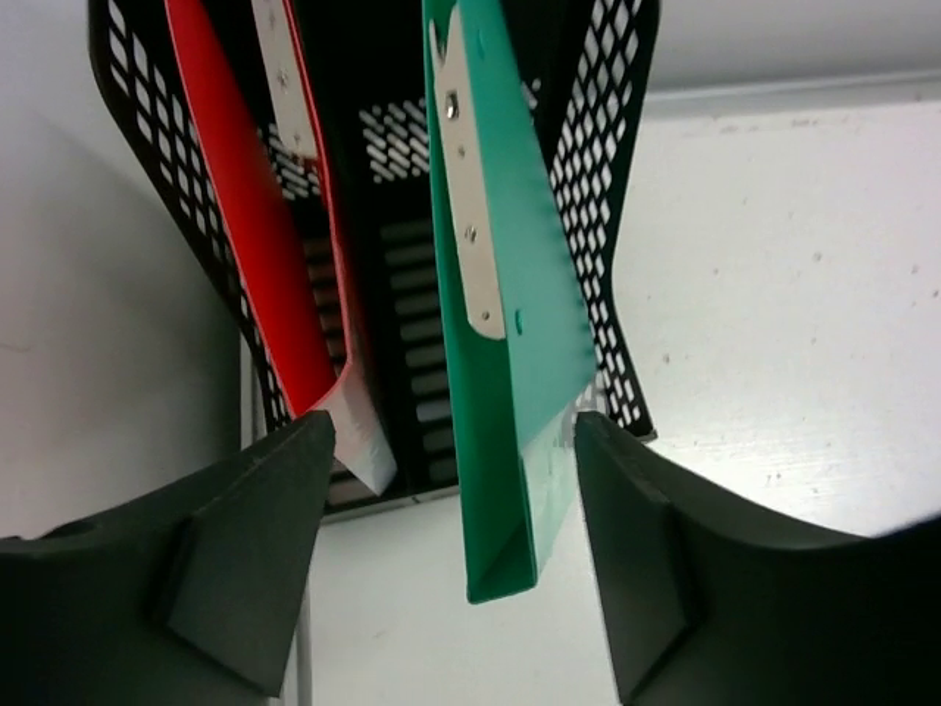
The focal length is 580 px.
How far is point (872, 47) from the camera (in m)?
0.565
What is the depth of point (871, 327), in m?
0.495
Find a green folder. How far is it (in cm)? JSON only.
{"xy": [518, 375], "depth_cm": 16.6}
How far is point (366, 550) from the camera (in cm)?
43.3
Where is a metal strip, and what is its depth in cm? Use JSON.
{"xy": [449, 59], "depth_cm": 15.2}
